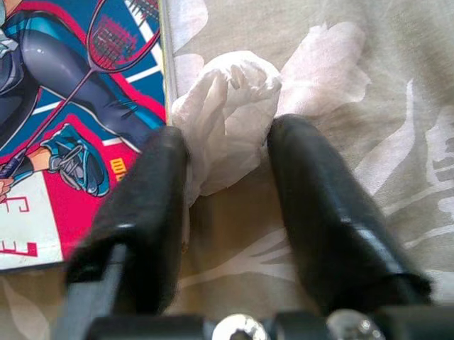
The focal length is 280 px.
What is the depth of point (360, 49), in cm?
10.2
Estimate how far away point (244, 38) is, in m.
0.11
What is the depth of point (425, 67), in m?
0.10
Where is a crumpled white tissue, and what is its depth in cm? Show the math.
Location: (227, 99)
Edges: (218, 56), (240, 178)
Size in the image = sqrt((240 - 218)^2 + (178 - 56)^2) = 124 px
True size: about 4.1 cm
Distance = focal length * true size / size in the image = 280 * 4.1 / 124 = 9.3 cm
